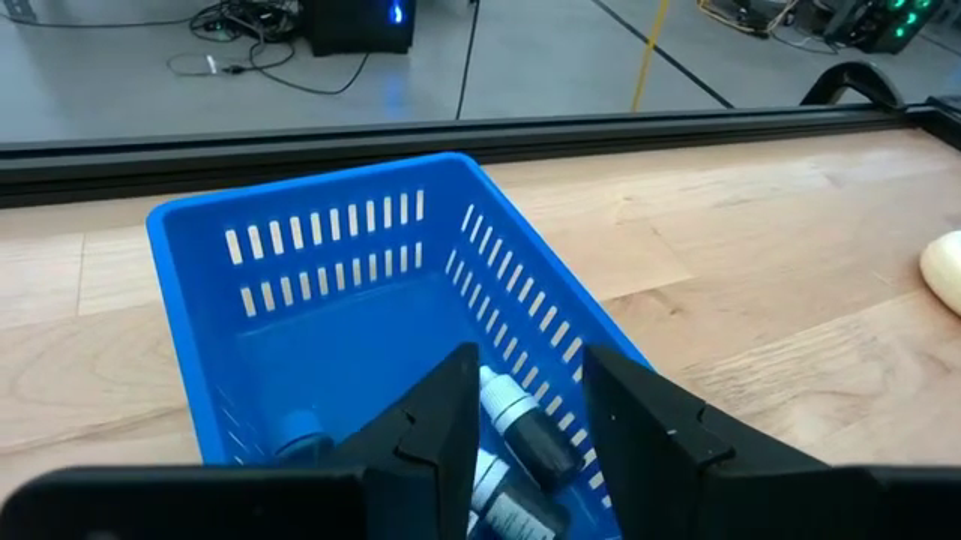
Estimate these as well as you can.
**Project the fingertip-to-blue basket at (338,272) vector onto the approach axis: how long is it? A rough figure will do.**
About 100 mm.

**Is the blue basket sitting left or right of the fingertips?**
Left.

